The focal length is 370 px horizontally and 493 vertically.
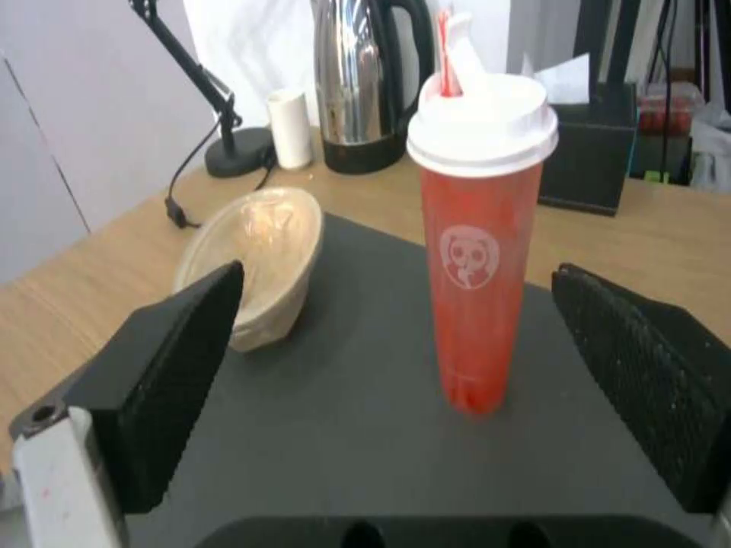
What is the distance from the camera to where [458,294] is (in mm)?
252

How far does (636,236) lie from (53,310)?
2.473 ft

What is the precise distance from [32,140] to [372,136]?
86.7 cm

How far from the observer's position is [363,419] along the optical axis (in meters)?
0.319

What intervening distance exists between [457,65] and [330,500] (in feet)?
0.796

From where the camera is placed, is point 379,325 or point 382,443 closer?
point 382,443

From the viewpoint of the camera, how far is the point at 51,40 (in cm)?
85.3

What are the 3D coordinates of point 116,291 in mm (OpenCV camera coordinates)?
(-344, 22, 506)

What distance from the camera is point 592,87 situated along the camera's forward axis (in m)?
0.507

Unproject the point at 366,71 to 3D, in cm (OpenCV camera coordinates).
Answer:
(0.0, -24.1, 60.0)

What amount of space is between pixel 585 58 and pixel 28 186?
1.219 m

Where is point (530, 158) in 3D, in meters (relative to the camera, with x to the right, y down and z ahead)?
(0.088, -0.045, 0.199)

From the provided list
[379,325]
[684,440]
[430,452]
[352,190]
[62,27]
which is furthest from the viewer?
[62,27]

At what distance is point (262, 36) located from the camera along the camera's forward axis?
2.856 ft

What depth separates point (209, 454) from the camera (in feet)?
1.033

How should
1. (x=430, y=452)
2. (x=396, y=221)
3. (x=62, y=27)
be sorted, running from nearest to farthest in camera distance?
1. (x=430, y=452)
2. (x=396, y=221)
3. (x=62, y=27)

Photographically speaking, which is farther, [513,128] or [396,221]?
[396,221]

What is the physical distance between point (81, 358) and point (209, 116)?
819 millimetres

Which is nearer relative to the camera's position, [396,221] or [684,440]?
[684,440]

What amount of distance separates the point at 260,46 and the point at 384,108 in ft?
1.417

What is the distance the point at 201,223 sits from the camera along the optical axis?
0.611 metres

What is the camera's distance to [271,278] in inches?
17.07

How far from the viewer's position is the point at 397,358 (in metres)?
0.361
